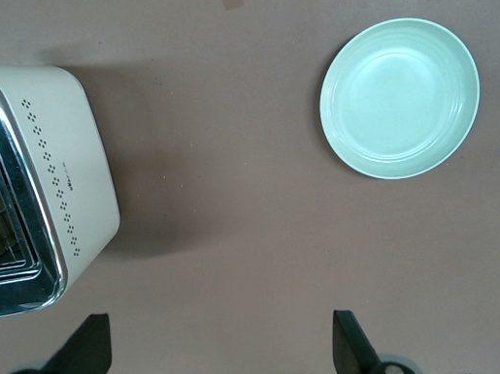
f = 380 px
If a vertical line through the gripper splits the frame and I delete the piece holding the toaster, is it the left or right piece that gets deleted?
left

Measuring the toaster's sideways offset from the gripper along the camera's left-to-right axis, is it positive or negative?
negative

